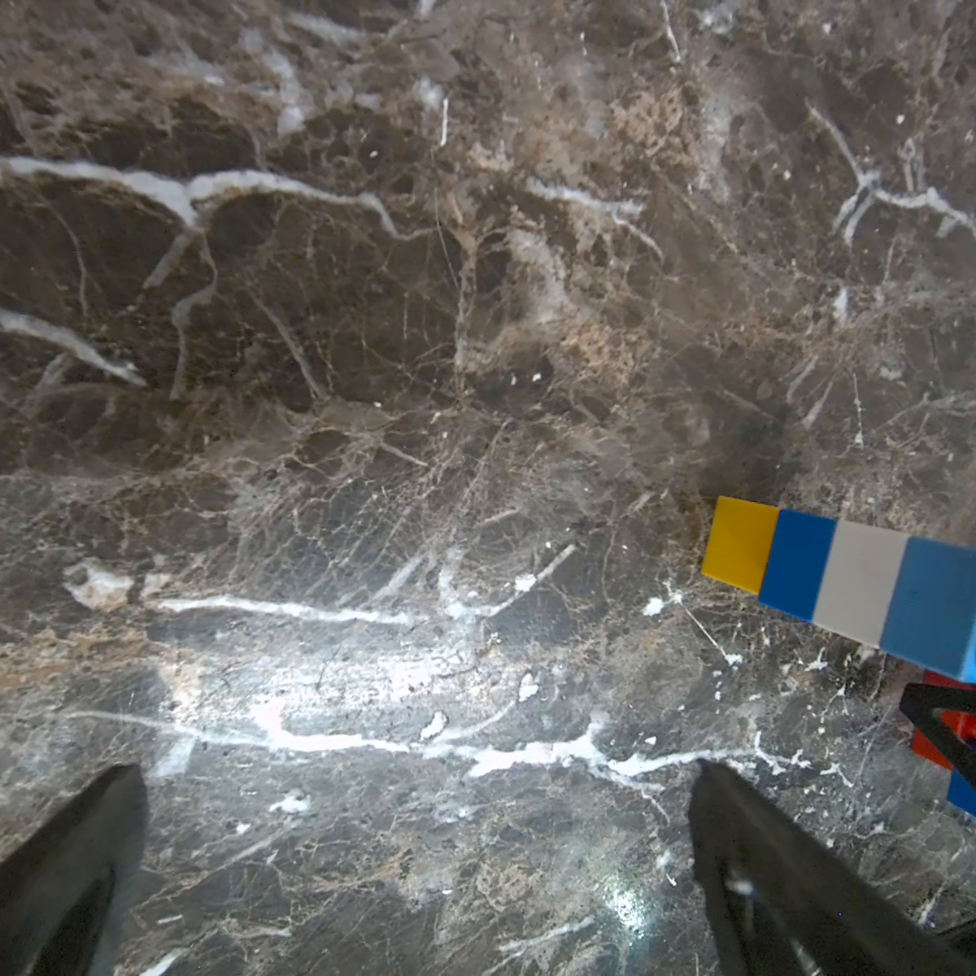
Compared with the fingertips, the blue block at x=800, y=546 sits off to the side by 5.0 inches right.
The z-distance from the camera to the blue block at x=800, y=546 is 7.1 inches.
